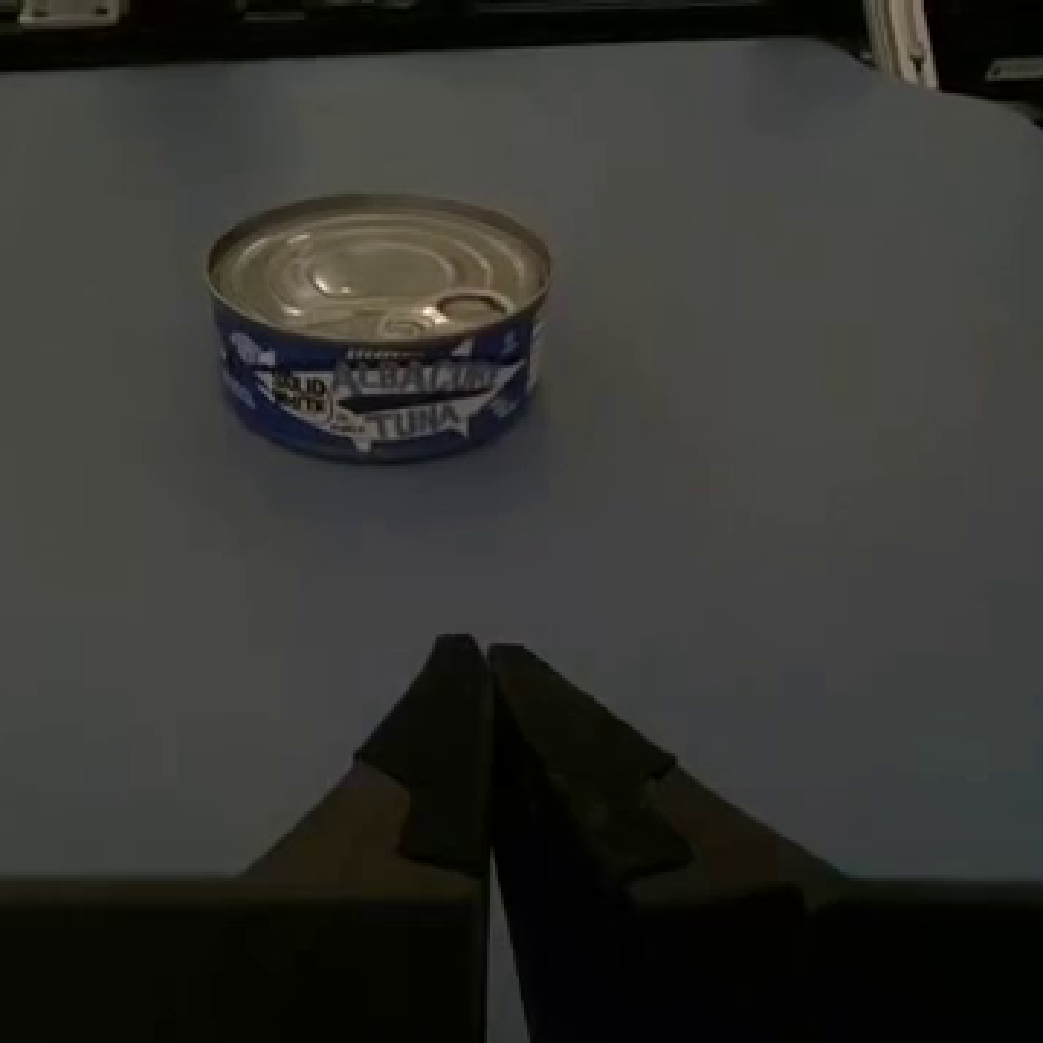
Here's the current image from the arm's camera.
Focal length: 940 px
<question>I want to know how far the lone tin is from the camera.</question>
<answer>Approximately 21.9 centimeters.</answer>
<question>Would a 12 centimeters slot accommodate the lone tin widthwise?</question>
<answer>Yes.</answer>
